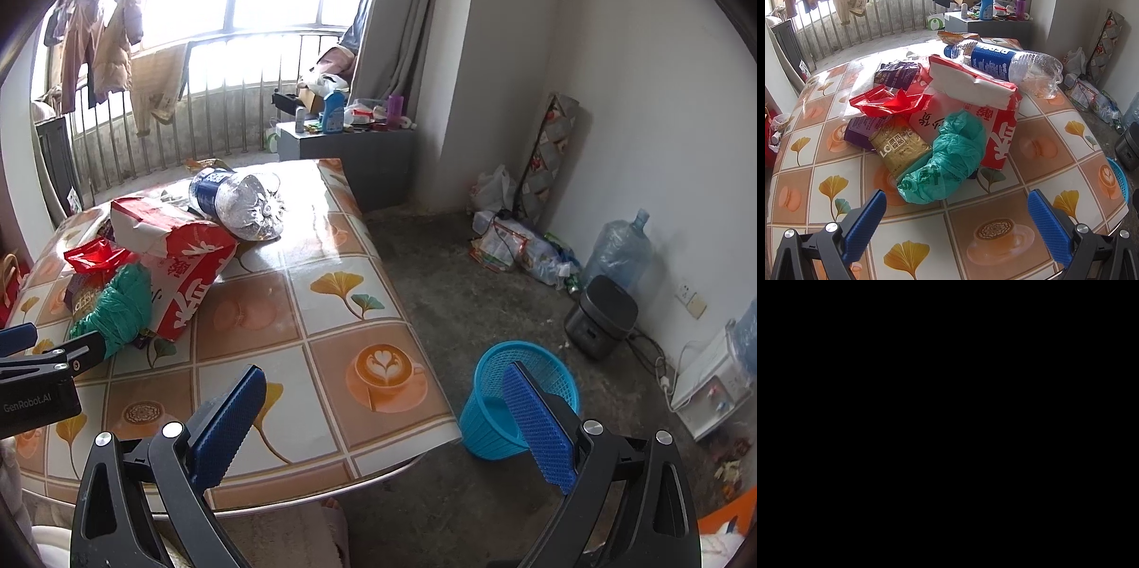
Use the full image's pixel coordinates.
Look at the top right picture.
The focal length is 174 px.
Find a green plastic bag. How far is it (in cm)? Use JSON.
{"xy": [946, 160], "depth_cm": 15.7}
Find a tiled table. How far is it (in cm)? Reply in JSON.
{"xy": [1000, 239], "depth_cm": 15.6}
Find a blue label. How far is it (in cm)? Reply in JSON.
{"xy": [1006, 65], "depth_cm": 22.3}
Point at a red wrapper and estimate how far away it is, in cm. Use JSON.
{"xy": [887, 100], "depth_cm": 21.2}
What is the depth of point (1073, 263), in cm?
4.3
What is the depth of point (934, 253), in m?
0.15
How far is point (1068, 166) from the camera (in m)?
0.20
